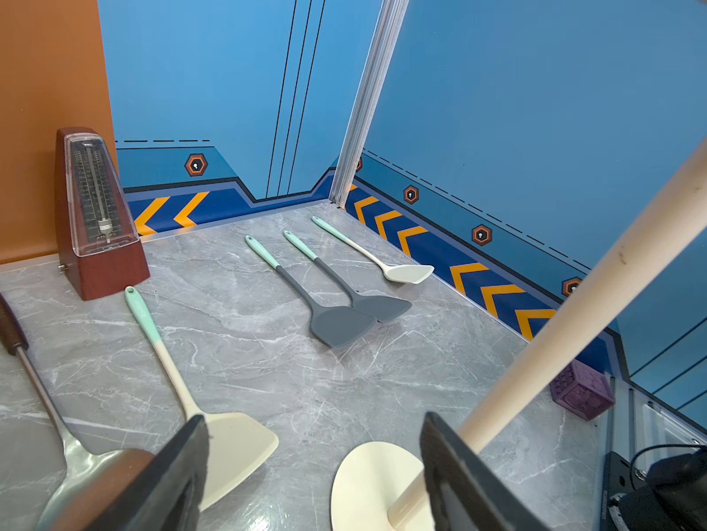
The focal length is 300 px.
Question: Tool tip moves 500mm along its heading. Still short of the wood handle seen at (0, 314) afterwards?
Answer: No

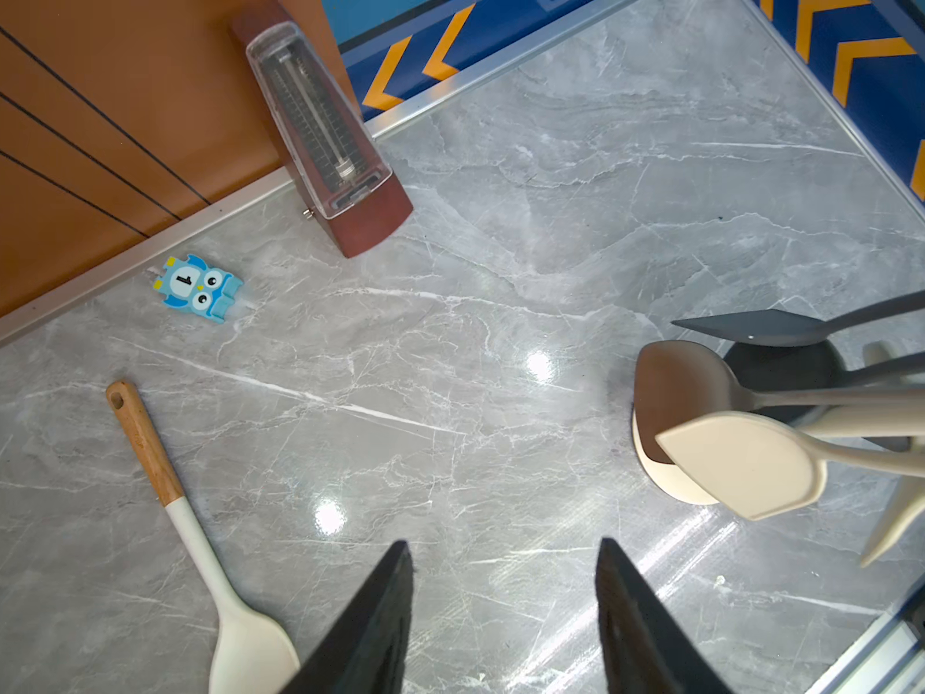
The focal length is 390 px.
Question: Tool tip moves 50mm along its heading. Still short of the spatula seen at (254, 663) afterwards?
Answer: Yes

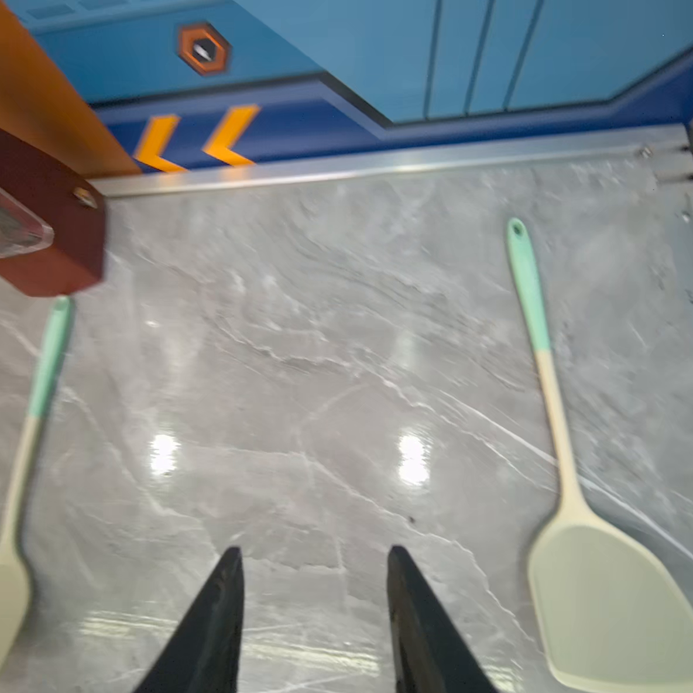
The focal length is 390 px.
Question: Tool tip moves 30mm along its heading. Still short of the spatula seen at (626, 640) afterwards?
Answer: Yes

